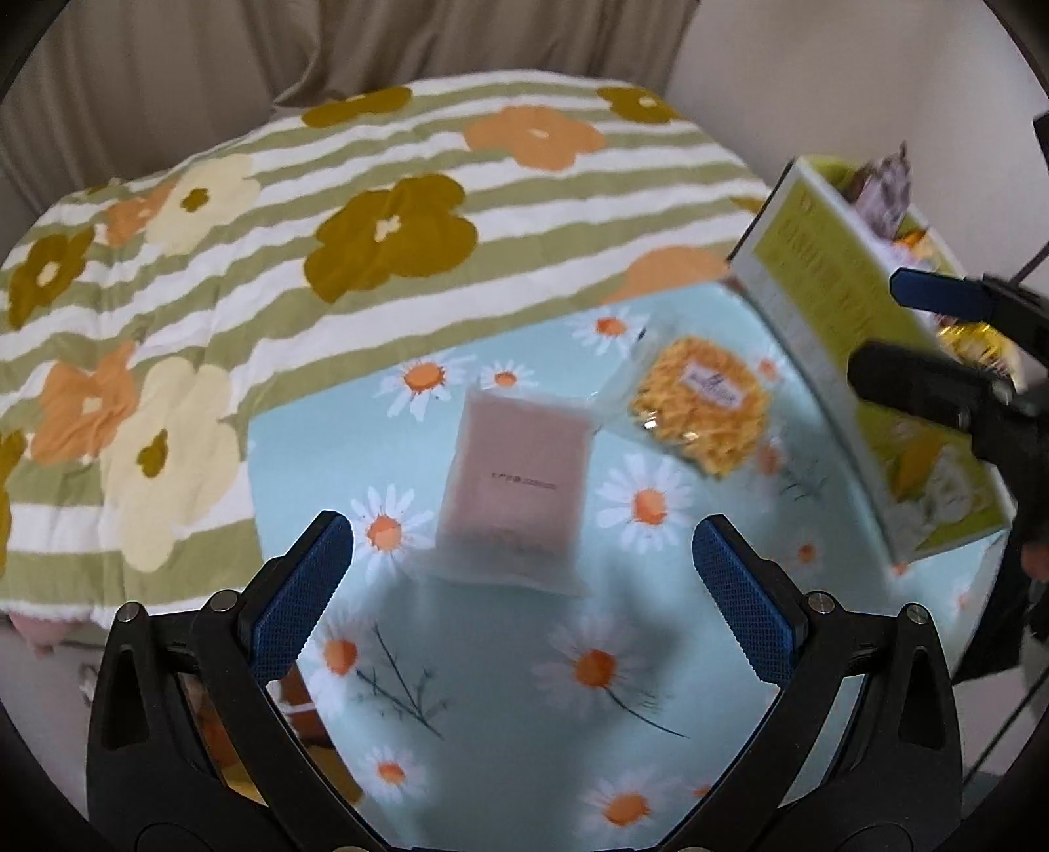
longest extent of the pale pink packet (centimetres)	9.9
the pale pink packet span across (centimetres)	6.9
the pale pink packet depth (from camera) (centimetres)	18.7
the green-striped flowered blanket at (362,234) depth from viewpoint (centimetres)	53.8
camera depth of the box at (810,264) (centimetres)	22.7
